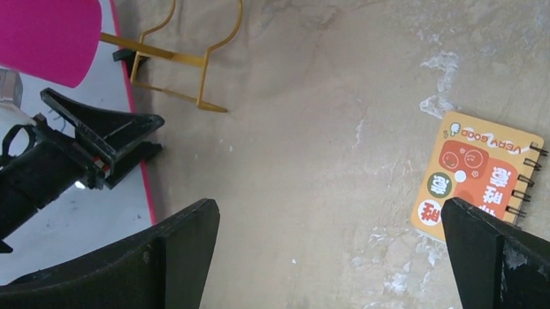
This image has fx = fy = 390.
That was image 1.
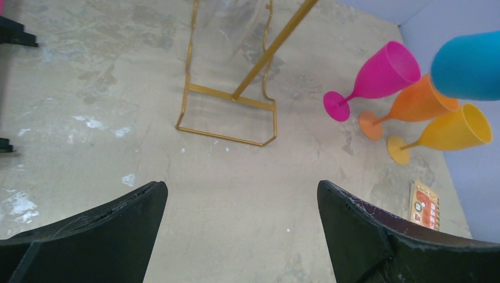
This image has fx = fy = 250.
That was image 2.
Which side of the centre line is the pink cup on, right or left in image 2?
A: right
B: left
A
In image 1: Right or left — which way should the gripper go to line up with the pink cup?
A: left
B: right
A
